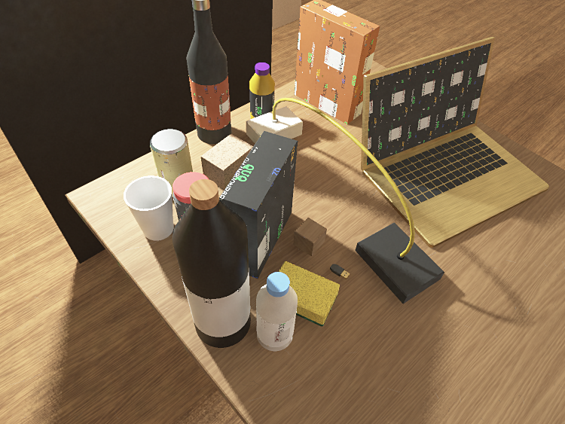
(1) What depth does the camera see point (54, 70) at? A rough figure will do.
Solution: I'd estimate 107 cm.
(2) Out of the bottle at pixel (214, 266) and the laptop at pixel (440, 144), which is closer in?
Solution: Pretty sure it's the bottle.
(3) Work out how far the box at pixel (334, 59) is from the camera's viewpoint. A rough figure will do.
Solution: The depth is 94 cm.
